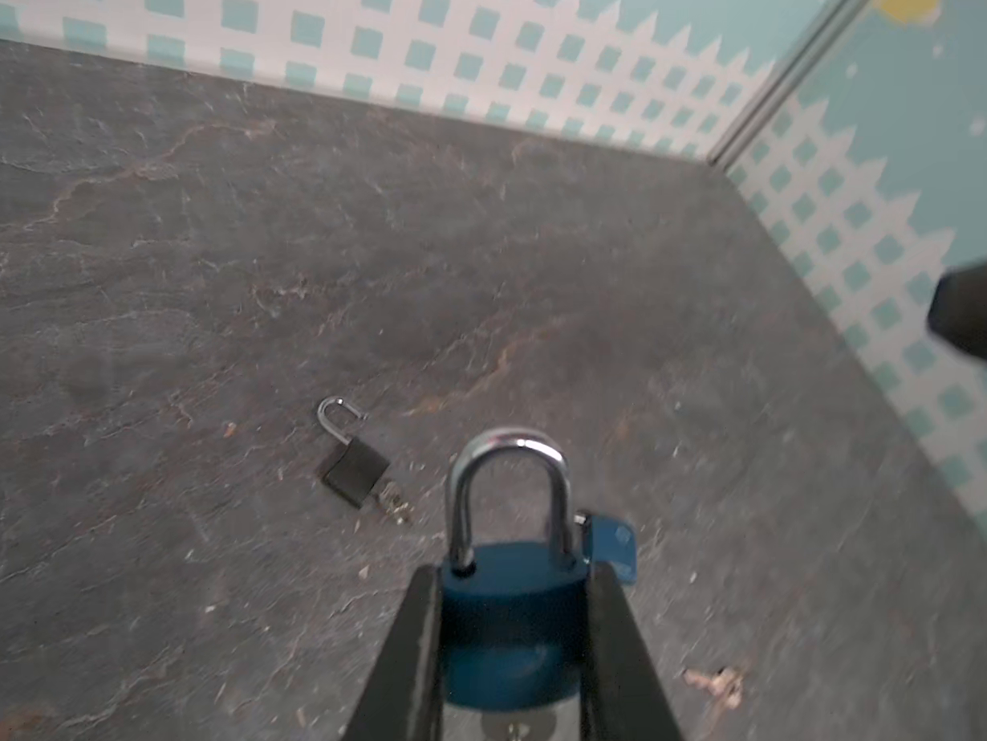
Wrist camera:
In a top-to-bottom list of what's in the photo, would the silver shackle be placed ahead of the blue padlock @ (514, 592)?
yes
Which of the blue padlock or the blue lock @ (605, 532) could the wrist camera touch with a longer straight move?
the blue lock
